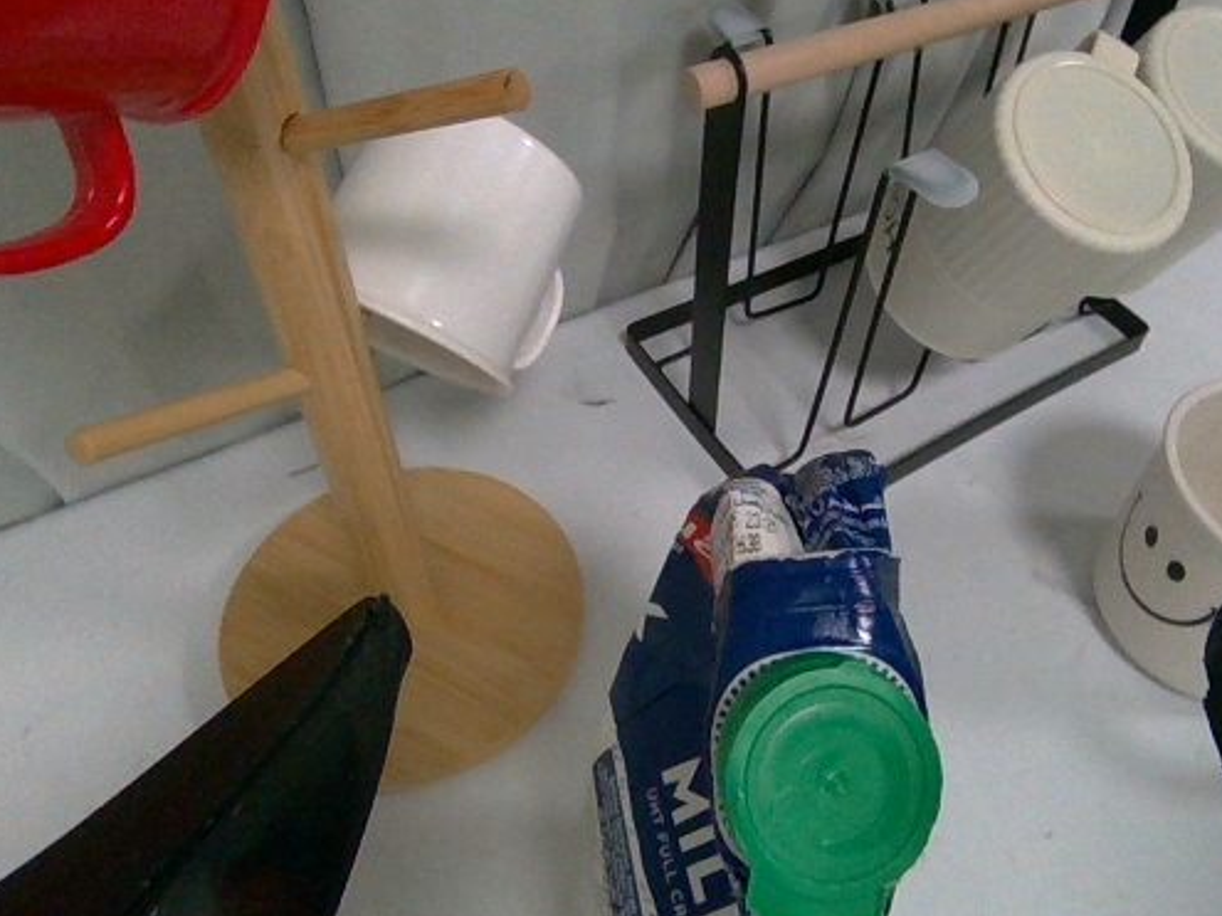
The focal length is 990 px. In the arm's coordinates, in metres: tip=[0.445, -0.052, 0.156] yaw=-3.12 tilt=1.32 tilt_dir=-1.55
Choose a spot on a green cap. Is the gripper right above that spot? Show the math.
Green cap: at (825, 781)
Where the gripper would land: (749, 771)
Offset right in the image ≈ 0.011 m
Offset up in the image ≈ -0.001 m
Image right, in the arm's axes = (cos(yaw), sin(yaw)) = (cos(-3.12), sin(-3.12)) = (-1.000, -0.022)
Image up, in the arm's axes = (-sin(yaw), cos(yaw)) = (0.022, -1.000)
Move = offset right * image right + offset up * image up = 0.011 * (-1.000, -0.022) + (-0.001) * (0.022, -1.000) = (-0.011, 0.001) m
New position = tip + move = (0.445, -0.052) + (-0.011, 0.001) = (0.434, -0.051) m
Length of the move = sqrt((-0.011)^2 + 0.001^2) = 0.011 m
Lined up (within 0.02 m)? 0.011 < 0.02, so yes
